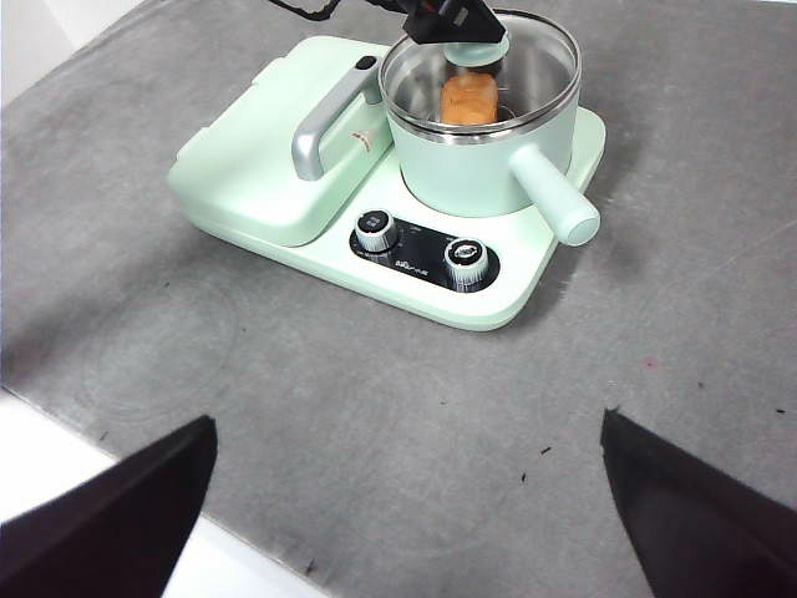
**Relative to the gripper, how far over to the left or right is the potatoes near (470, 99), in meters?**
About 0.047 meters to the right, I think.

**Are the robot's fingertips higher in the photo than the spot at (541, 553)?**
Yes.

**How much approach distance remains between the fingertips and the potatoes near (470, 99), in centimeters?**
About 35.6 centimeters, forward only.

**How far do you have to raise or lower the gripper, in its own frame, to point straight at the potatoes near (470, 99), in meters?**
You'd move 0.058 meters up.

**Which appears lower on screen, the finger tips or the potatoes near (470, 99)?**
The finger tips are lower in the shot.

